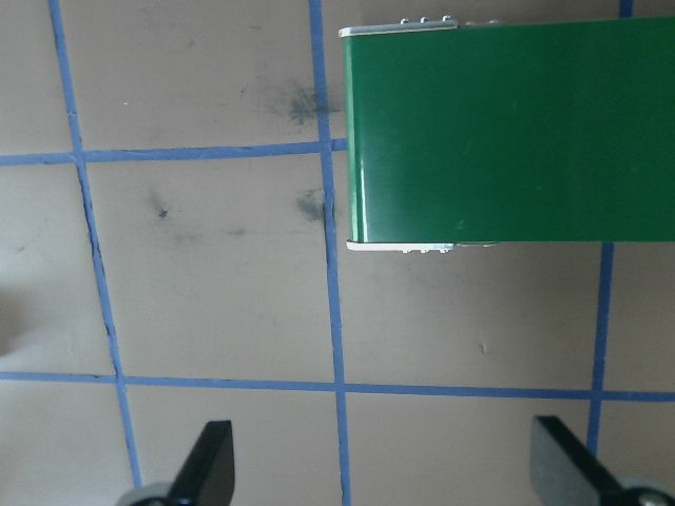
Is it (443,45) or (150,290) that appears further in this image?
(150,290)

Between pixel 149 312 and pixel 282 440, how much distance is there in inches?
7.58

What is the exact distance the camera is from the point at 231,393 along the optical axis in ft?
1.675

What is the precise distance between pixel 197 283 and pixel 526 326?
31.7 cm

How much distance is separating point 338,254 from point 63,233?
28.3 cm

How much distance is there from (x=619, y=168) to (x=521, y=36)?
0.113 m

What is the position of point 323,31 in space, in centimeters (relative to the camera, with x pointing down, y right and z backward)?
(-18.5, -1.7, -41.1)

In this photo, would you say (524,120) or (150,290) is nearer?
(524,120)

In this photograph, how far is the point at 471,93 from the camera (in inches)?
13.34

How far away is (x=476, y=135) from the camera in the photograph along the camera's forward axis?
0.345 m

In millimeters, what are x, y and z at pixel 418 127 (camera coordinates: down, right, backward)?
(-88, 53, -349)

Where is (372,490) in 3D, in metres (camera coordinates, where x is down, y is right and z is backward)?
(0.253, 0.031, -0.513)

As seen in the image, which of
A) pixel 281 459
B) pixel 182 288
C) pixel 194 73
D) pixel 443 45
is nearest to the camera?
pixel 443 45

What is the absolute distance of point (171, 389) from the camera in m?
0.521

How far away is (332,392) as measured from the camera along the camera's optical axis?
0.492m

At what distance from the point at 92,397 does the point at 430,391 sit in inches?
14.59

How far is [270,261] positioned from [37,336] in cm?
28.5

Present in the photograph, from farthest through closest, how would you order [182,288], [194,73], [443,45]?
[182,288] → [194,73] → [443,45]

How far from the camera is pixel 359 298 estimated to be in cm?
46.3

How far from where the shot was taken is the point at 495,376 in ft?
1.512

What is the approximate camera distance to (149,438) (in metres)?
0.541

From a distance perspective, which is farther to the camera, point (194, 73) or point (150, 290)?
point (150, 290)

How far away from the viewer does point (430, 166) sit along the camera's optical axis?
1.161 feet
